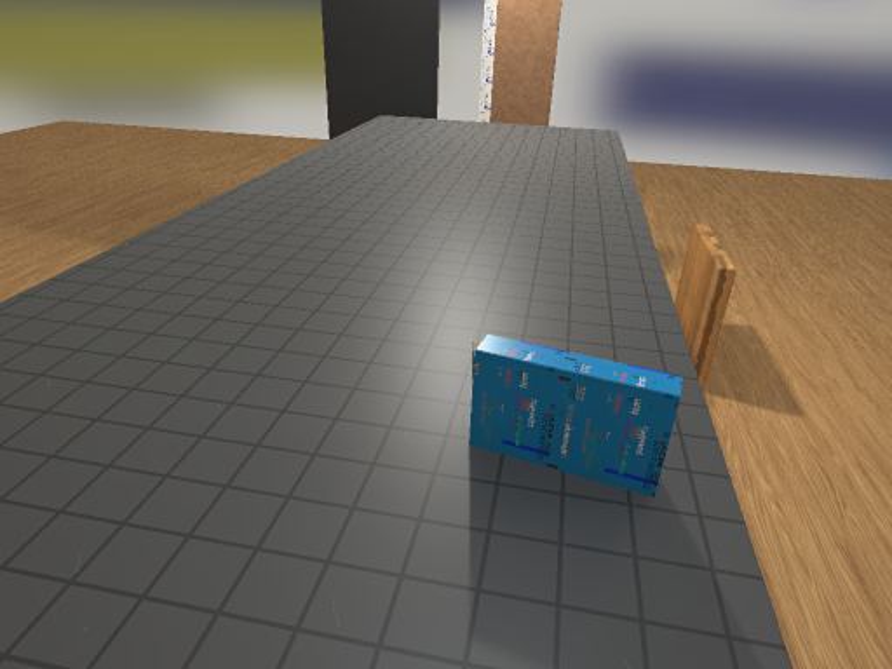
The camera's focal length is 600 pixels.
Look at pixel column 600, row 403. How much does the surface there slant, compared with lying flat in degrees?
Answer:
Approx. 90 deg.
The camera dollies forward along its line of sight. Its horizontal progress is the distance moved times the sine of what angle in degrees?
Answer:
Approx. 62 deg.
